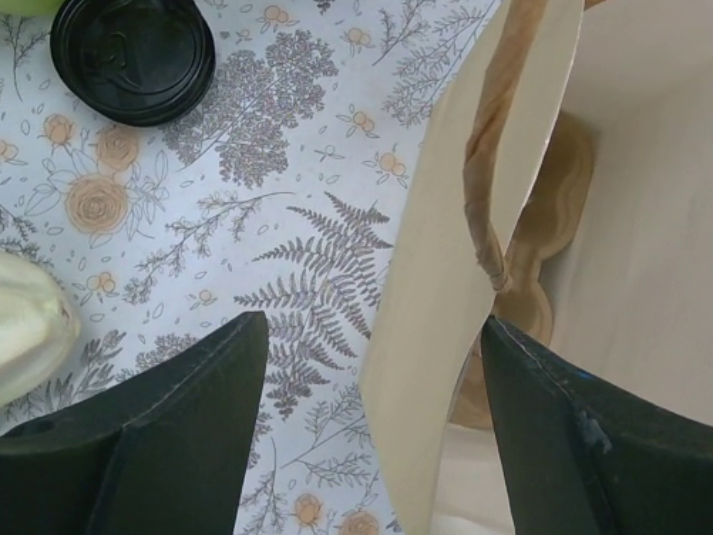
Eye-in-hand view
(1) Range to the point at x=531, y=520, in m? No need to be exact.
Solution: 0.10 metres
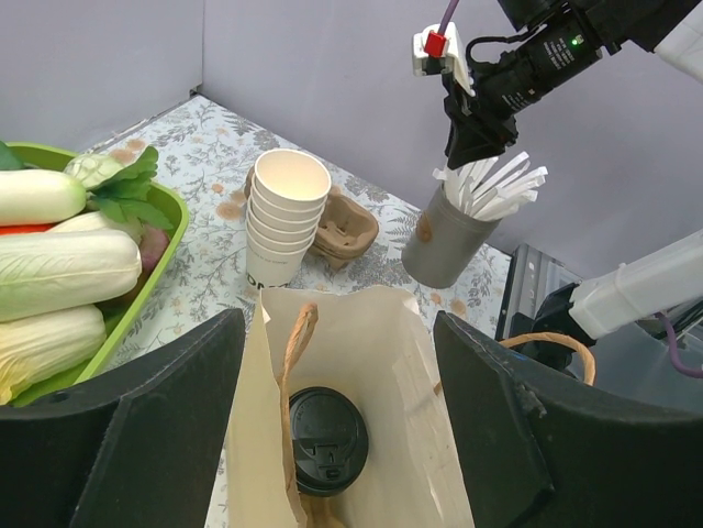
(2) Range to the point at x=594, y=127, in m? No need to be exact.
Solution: 0.67 metres
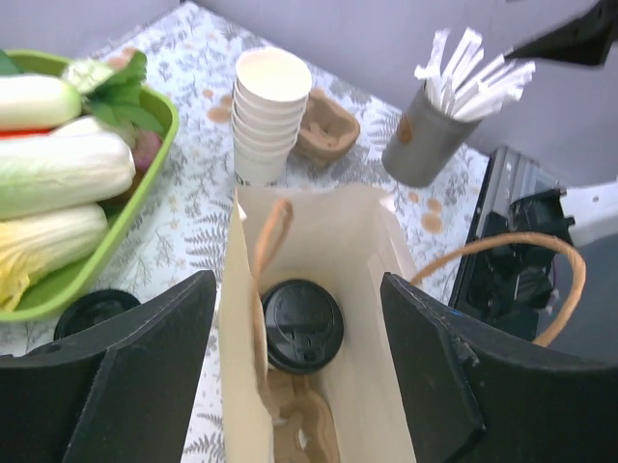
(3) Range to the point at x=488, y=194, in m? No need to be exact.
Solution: 0.70 metres
